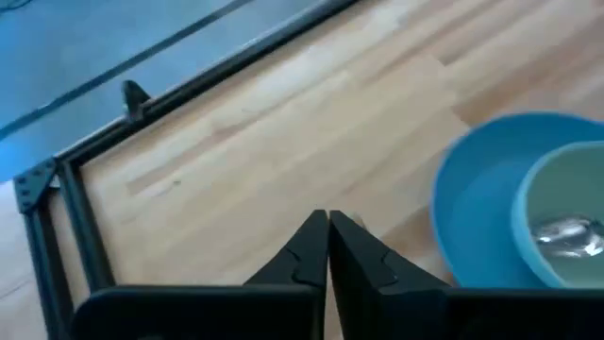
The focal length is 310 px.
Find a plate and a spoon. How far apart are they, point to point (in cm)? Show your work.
Plate: pixel (492, 156), depth ≈ 35.0 cm
Spoon: pixel (567, 236), depth ≈ 29.5 cm
Offset across the image ≈ 9.1 cm
Depth offset = 35.0 - 29.5 = 5.5 cm
Distance = √(offset across the image² + depth offset²) = √(9.1² + 5.5²) = 10.6 cm
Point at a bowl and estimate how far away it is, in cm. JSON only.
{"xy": [561, 189], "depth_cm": 28.5}
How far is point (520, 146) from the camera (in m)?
0.350
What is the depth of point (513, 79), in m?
0.399
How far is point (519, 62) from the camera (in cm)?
40.8
